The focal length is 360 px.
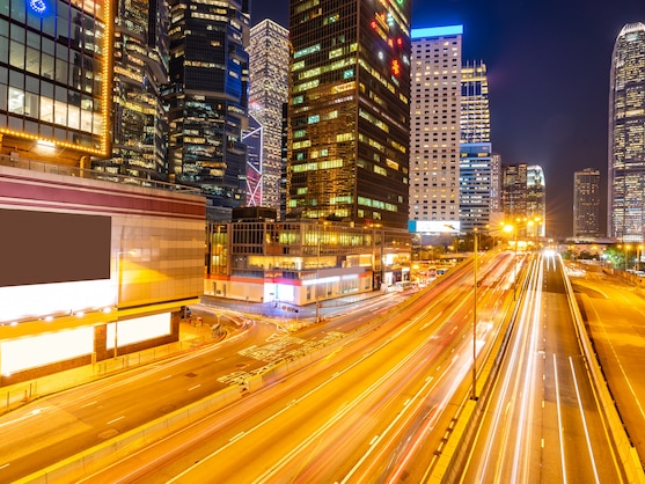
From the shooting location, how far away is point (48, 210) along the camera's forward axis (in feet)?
99.9

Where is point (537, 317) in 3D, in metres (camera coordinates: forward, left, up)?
(51.09, -30.74, -10.84)

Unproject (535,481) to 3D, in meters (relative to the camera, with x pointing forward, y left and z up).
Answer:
(17.16, -10.22, -11.47)

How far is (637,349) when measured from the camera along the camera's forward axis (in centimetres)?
3960

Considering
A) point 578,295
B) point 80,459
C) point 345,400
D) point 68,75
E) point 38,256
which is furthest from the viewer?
point 578,295

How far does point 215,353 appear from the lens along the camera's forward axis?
36.8 m

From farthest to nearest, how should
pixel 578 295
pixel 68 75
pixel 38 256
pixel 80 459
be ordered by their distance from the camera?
pixel 578 295 → pixel 68 75 → pixel 38 256 → pixel 80 459

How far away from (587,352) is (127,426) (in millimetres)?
38829

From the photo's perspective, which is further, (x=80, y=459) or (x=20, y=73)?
(x=20, y=73)

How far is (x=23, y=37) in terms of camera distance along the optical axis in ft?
107

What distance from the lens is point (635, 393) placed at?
93.8 feet

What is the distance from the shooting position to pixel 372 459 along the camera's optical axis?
59.9 ft

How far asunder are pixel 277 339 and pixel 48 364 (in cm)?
2155

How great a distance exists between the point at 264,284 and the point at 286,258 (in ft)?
20.7

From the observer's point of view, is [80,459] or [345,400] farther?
[345,400]

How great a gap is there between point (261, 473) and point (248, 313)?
4315 cm

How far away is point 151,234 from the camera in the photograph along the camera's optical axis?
3818 centimetres

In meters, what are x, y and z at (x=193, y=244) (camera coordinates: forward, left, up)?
(43.18, 15.33, -0.36)

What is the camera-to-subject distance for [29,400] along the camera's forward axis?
25481 millimetres

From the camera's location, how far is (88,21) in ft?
126

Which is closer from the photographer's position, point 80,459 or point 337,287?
point 80,459

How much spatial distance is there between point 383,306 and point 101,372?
46.1 metres

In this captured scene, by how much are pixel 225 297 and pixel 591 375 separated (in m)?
59.1
